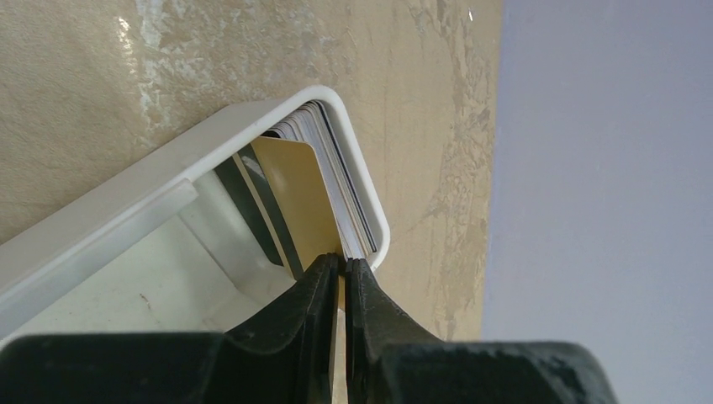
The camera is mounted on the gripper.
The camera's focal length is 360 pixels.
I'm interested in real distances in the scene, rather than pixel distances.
| the point at (514,241) ↔ the point at (100,212) distance | 39 cm |
| farther from camera (the point at (619,351) vs the point at (100,212)) | The point at (619,351) |
| the point at (551,230) range from camera | 37 cm |
| nearest to cam (the point at (230,23)|the point at (514,241)) | The point at (230,23) |
| the point at (483,156) ↔ the point at (551,230) distance | 10 cm |
